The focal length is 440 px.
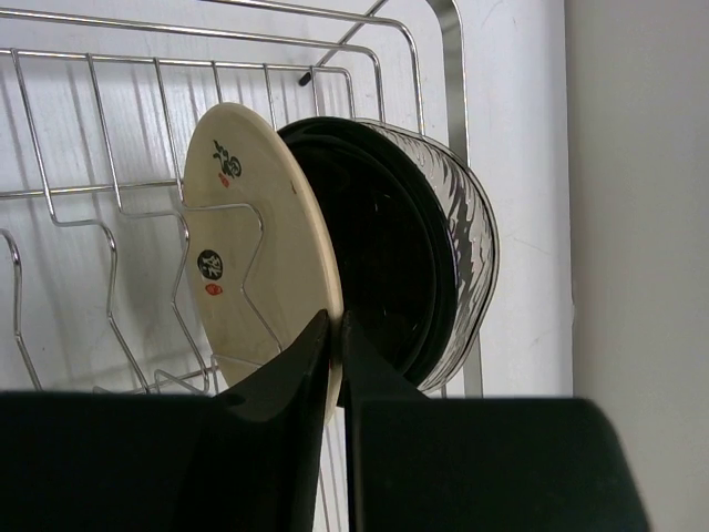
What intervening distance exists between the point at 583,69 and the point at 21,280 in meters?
0.510

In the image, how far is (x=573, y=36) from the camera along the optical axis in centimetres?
44.3

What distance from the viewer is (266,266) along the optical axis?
0.180 metres

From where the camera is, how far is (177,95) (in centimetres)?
25.2

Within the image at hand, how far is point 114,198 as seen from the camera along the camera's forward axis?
24.1 cm

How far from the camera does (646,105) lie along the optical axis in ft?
1.317

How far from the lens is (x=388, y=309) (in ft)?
0.646

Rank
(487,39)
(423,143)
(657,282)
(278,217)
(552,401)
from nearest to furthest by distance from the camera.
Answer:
(552,401) < (278,217) < (423,143) < (487,39) < (657,282)

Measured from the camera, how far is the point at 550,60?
43.5cm

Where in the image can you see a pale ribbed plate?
(471,238)

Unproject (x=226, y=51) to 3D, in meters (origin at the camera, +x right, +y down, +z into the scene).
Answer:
(-0.079, -0.136, 0.265)

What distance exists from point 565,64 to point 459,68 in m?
0.304

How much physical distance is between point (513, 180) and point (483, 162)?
0.046m

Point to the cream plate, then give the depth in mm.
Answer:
[249,244], 186 mm

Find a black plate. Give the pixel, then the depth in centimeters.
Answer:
[382, 266], 19.5 centimeters

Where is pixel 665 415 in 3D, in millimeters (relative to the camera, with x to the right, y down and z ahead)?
(321, 147, 444)

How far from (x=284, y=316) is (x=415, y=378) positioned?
6.4 cm

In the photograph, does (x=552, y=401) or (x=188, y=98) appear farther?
(x=188, y=98)

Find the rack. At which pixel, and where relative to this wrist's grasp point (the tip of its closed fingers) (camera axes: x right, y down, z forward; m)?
(455, 69), offset (0.059, -0.122, 0.075)

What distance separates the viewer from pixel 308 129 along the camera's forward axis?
19.8 centimetres
